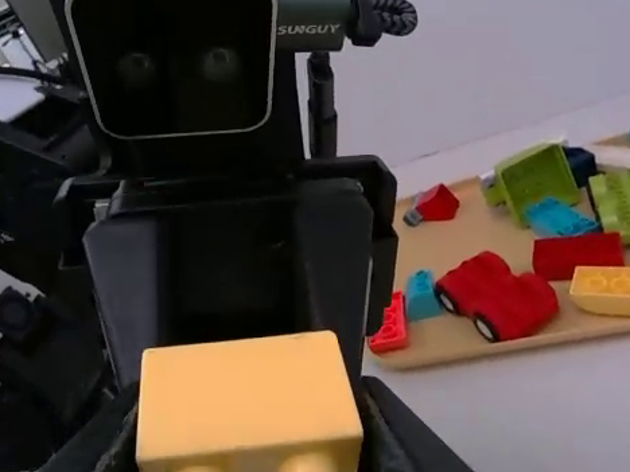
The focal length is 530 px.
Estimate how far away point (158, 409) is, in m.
0.077
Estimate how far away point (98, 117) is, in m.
0.124
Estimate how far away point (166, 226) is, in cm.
13.7
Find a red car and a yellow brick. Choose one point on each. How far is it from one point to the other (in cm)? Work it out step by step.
Red car: at (510, 303), depth: about 41.4 cm
Yellow brick: at (610, 291), depth: about 38.5 cm
Offset in the image plane: about 6.1 cm
Depth offset = 41.4 - 38.5 = 2.9 cm
Total distance = sqrt(offset in the image plane^2 + depth offset^2) = sqrt(6.1^2 + 2.9^2) = 6.8 cm
